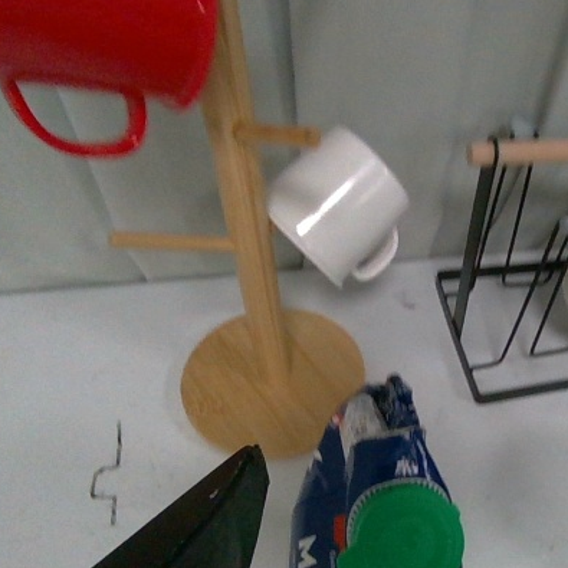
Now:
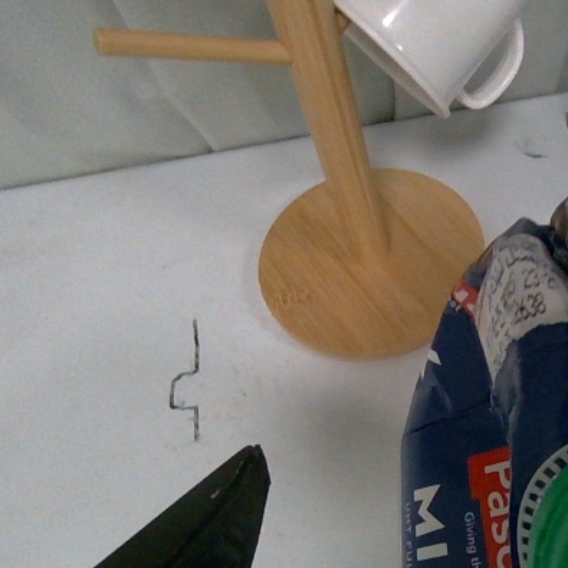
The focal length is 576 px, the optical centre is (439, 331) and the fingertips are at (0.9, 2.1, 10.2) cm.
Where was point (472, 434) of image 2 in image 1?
[337, 503]
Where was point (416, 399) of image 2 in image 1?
[304, 484]
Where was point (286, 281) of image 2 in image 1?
[204, 394]
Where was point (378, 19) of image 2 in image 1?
[297, 230]
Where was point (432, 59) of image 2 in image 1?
[331, 253]
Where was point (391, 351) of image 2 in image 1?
[285, 453]
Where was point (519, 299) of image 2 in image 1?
[356, 426]
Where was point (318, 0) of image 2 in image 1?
[259, 215]
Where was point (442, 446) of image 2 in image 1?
[319, 512]
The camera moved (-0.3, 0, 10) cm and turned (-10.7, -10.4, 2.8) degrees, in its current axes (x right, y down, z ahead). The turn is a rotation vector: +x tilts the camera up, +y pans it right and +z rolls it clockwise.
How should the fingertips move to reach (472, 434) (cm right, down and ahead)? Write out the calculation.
In image 1: (337, 503)
Lens distortion: small
Without the rotation = (337, 503) rotated by (10.7, 10.4, -2.8) degrees = (450, 391)
Shift in y = 391 - 434 = -43 px
Pixels from centre = 391 - 331 = 60 px
Depth = (focal length × move down - pixels from centre × move ahead) / shift = (576 × 0 - 60 × 10) / (-43) = (0 - 600) / (-43) = -600 / (-43) = 14.0 cm
Right of the camera = (x - centre x) × depth / focal length = (472 - 439) × 14.0 / 576 = 0.8 cm
Down from the camera = (y - centre y) × depth / focal length = (434 - 331) × 14.0 / 576 = 2.5 cm
Offset = (right, down, depth) - fingertips = (0.8, 2.5, 14.0) - (0.9, 2.1, 10.2) = (-0.1, 0.4, 3.8) cm
Between the fingers? no
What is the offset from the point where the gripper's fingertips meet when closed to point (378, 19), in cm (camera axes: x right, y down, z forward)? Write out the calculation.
In image 1: (297, 230)
Lens distortion: small
Without the rotation = (297, 230) rotated by (10.7, 10.4, -2.8) degrees = (393, 123)
Shift in y = 123 - 19 = 104 px
Pixels from centre = 123 - 331 = -208 px
Depth = (focal length × move down - pixels from centre × move ahead) / shift = (576 × 0 - (-208) × 10) / 104 = (0 - (-2080)) / 104 = 2080 / 104 = 20.0 cm
Right of the camera = (x - centre x) × depth / focal length = (378 - 439) × 20.0 / 576 = -2.1 cm
Down from the camera = (y - centre y) × depth / focal length = (19 - 331) × 20.0 / 576 = -10.8 cm
Offset = (right, down, depth) - fingertips = (-2.1, -10.8, 20.0) - (0.9, 2.1, 10.2) = (-3.0, -12.9, 9.8) cm
Between the fingers? no
